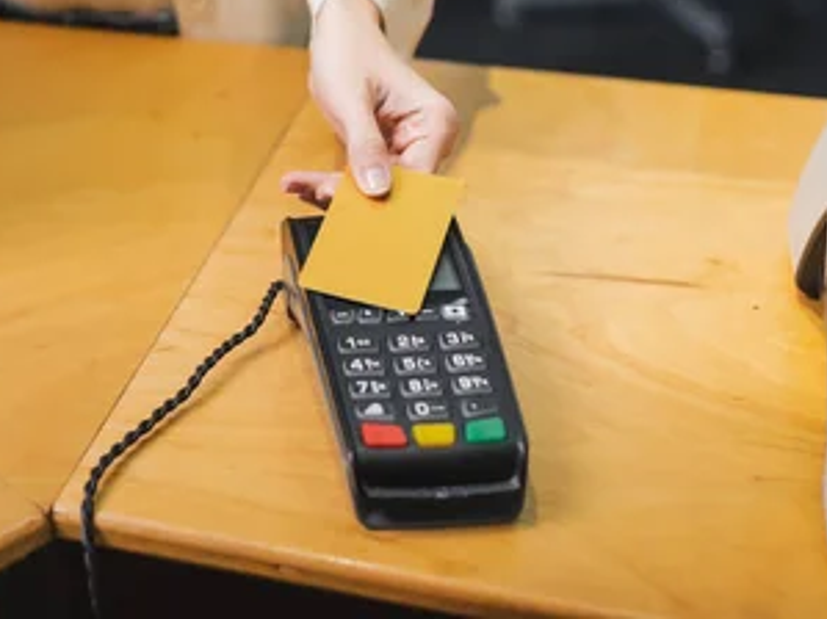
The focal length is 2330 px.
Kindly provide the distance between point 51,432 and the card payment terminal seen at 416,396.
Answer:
169 millimeters
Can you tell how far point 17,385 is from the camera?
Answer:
1103 millimeters
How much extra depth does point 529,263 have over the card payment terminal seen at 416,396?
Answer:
182 millimeters
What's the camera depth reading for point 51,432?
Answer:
1067 millimeters
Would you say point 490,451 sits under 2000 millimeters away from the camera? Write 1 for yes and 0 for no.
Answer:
1
